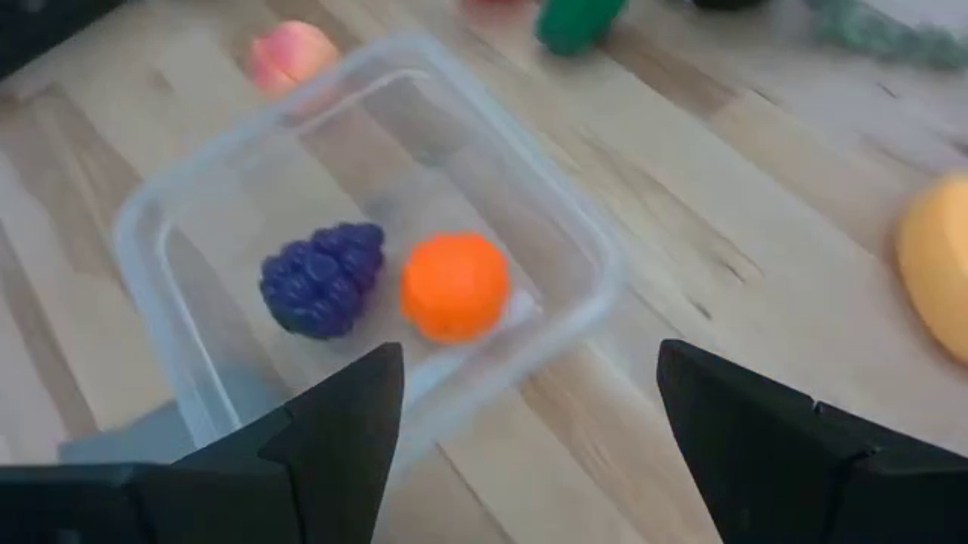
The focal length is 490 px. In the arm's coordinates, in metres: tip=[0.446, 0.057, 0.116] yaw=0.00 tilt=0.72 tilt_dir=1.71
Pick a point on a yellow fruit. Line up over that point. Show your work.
Yellow fruit: pixel (936, 259)
Spot straight below the gripper: (544, 410)
Gap right in the picture ≈ 0.170 m
Gap up in the picture ≈ 0.058 m
Picture right, in the arm's axes = (cos(yaw), sin(yaw)) = (cos(0.00), sin(0.00)) = (1.000, 0.000)
Picture up, in the arm's axes = (-sin(yaw), cos(yaw)) = (0.000, 1.000)
Move = gap right × picture right + gap up × picture up = 0.170 × (1.000, 0.000) + 0.058 × (0.000, 1.000) = (0.170, 0.058) m
Goal = tip + move = (0.446, 0.057) + (0.170, 0.058) = (0.616, 0.115) m
Distance to move = √(0.170² + 0.058²) = 0.180 m
Already lined up (within 0.02 m)? 0.180 ≥ 0.02, so no
